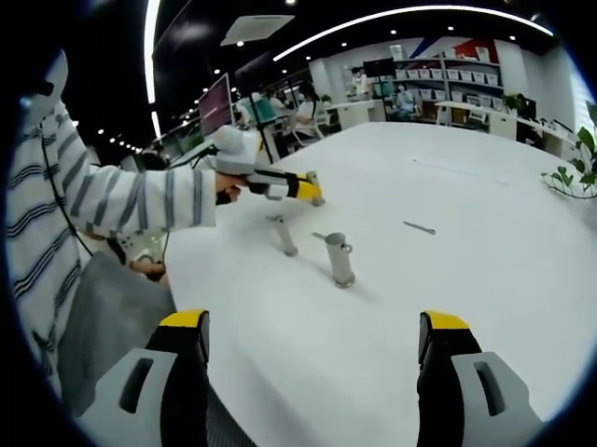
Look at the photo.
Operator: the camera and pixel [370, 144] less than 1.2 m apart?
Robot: yes
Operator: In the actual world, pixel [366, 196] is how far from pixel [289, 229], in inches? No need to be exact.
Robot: Around 6 in, point to point.
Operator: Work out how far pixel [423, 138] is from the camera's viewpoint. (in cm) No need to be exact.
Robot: The camera is 59 cm from pixel [423, 138].
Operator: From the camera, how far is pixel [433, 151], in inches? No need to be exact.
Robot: 18 in from the camera.
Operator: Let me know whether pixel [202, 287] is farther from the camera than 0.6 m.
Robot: no
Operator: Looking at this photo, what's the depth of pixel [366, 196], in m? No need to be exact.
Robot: About 0.35 m.
